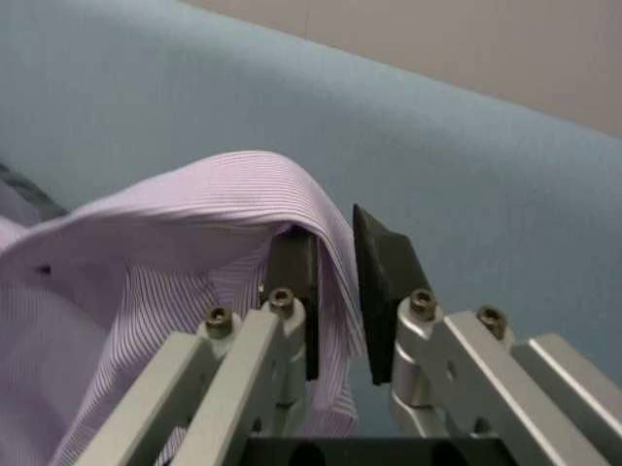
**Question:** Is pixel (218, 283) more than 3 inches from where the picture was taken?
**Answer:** Yep.

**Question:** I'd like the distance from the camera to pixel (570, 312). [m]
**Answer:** 0.322 meters, roughly.

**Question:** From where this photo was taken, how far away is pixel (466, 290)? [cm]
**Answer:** Its depth is about 36.4 centimeters.

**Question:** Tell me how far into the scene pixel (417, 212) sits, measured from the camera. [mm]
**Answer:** About 369 millimeters from the camera.

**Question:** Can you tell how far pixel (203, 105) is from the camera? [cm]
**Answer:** About 47.3 centimeters.

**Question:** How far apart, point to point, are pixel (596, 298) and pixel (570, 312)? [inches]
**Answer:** Best guess: 0.9 inches.

